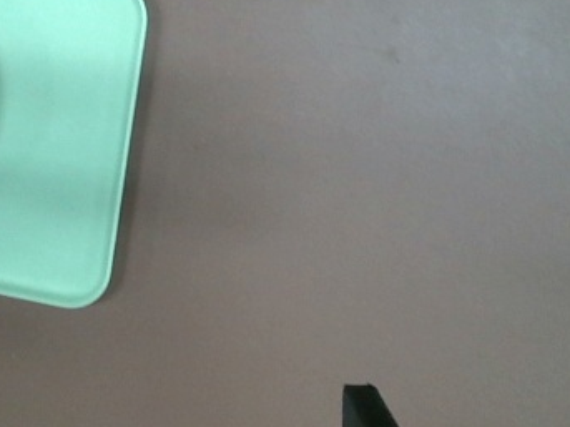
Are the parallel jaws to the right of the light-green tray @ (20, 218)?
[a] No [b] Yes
b

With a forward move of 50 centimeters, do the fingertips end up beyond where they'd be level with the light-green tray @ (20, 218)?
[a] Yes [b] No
a

